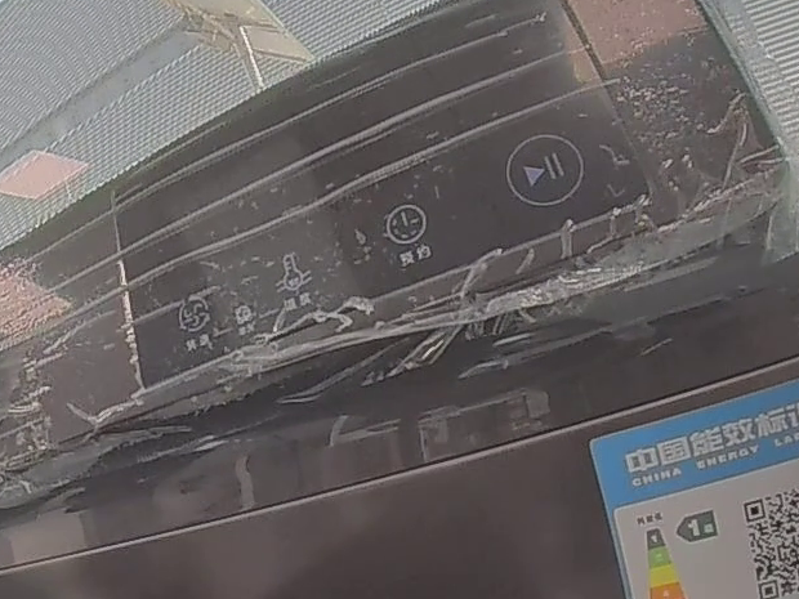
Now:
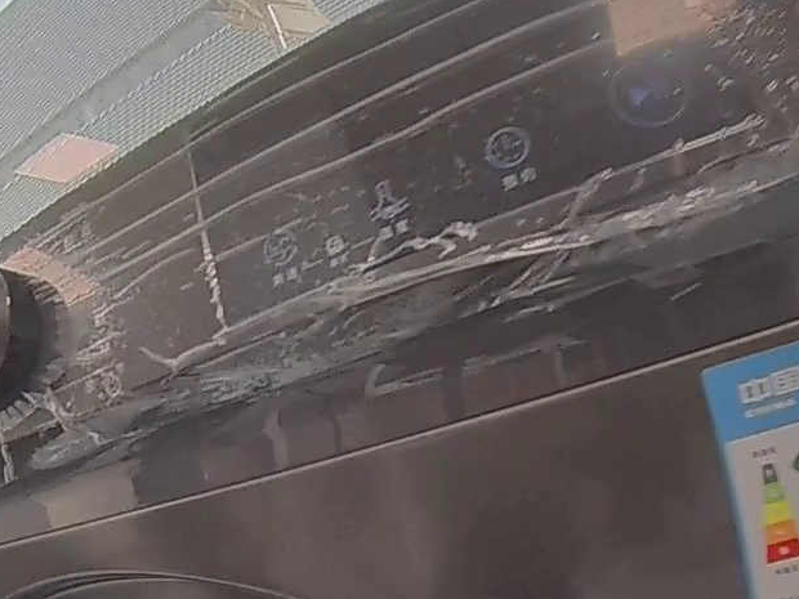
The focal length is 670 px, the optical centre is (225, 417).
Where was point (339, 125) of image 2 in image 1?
[252, 197]
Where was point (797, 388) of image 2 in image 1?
[683, 458]
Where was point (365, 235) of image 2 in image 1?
[271, 305]
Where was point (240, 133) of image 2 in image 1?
[162, 199]
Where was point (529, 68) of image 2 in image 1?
[431, 146]
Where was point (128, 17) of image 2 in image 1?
[94, 42]
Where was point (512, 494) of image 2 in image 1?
[410, 552]
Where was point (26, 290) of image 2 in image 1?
out of view
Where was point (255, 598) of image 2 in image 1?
out of view
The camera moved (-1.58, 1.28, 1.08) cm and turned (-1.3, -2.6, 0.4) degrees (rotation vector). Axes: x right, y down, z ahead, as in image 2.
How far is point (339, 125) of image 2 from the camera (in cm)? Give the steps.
Match in image 1: (252, 197)
Lens distortion: too large to triangulate
Depth ≈ 17.8 cm
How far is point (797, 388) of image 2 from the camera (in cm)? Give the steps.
Match in image 1: (683, 458)
Lens distortion: too large to triangulate
Depth ≈ 12.8 cm
